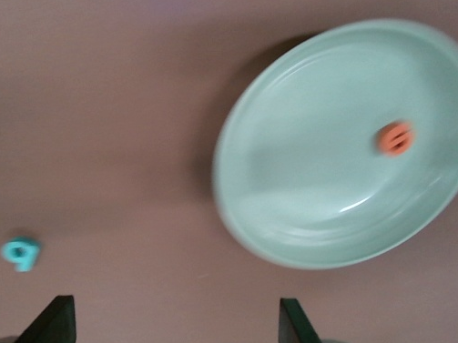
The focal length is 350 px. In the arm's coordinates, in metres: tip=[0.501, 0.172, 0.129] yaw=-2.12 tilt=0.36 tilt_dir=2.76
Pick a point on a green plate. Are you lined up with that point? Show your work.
Green plate: pixel (311, 196)
Where the gripper would land: (177, 176)
Gap right in the picture ≈ 0.112 m
Gap up in the picture ≈ -0.023 m
Picture right, in the arm's axes = (cos(yaw), sin(yaw)) = (cos(-2.12), sin(-2.12)) = (-0.522, -0.853)
Picture up, in the arm's axes = (-sin(yaw), cos(yaw)) = (0.853, -0.522)
Move = gap right × picture right + gap up × picture up = 0.112 × (-0.522, -0.853) + (-0.023) × (0.853, -0.522) = (-0.078, -0.084) m
Goal = tip + move = (0.501, 0.172) + (-0.078, -0.084) = (0.423, 0.088) m
Distance to move = √((-0.078)² + (-0.084)²) = 0.115 m
Lined up (within 0.02 m)? 0.115 ≥ 0.02, so no
